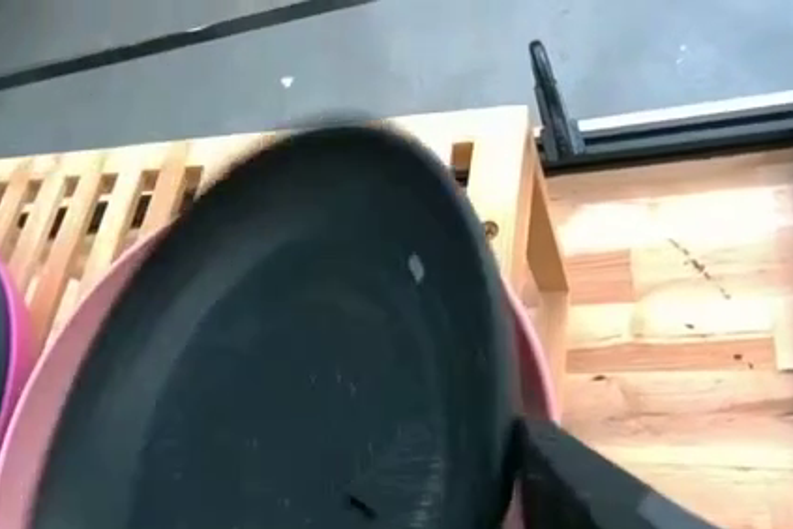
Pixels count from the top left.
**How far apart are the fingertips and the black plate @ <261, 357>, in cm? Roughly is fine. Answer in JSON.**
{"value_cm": 11}

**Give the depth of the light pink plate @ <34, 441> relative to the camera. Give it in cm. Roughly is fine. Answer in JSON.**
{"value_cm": 22}

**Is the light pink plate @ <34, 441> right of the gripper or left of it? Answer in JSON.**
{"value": "left"}

